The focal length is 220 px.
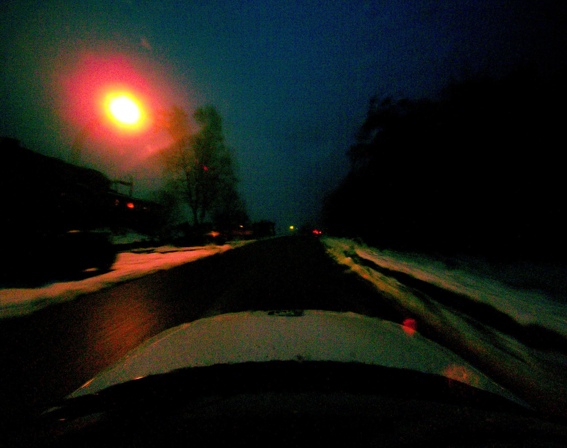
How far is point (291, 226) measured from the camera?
63.8 metres

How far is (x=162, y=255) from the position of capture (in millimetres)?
12450

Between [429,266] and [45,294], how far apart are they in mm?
9914

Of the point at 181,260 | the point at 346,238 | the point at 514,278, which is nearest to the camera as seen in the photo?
the point at 514,278

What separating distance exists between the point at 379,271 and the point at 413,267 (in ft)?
3.87

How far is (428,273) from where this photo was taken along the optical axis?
19.4 feet

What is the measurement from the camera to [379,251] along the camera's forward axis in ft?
39.5

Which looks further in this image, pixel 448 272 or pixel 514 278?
pixel 514 278

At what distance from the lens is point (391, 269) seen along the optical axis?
727 cm

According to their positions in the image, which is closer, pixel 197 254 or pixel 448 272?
pixel 448 272

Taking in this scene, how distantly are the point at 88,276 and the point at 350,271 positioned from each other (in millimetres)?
8026

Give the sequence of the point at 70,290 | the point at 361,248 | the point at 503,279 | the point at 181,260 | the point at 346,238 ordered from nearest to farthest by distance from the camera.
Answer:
the point at 70,290 < the point at 503,279 < the point at 181,260 < the point at 361,248 < the point at 346,238

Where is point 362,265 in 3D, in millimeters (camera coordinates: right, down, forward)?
(2694, 1385, 7627)

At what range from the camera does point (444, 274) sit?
5.69 metres

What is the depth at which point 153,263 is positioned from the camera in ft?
30.0

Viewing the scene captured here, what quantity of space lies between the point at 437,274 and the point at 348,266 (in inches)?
117

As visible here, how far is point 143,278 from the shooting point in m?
6.97

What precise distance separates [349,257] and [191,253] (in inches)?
335

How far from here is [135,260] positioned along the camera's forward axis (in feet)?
35.2

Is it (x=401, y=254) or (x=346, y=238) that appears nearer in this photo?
(x=401, y=254)

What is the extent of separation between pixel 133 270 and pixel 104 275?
789 millimetres

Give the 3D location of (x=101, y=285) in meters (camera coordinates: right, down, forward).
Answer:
(-4.74, 1.59, 5.85)

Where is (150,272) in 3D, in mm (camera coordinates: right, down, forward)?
(-4464, 1619, 7576)
